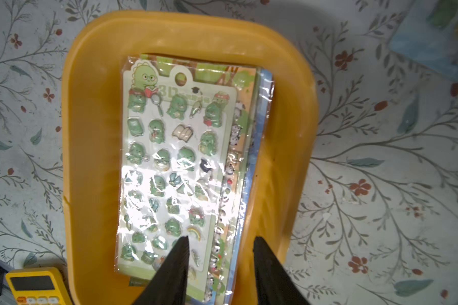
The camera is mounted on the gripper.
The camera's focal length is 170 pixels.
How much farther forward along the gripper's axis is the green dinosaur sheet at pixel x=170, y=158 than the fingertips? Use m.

Close to 0.059 m.

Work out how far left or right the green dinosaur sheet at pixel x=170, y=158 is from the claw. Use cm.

For the green dinosaur sheet at pixel x=170, y=158: 4.3 cm left.

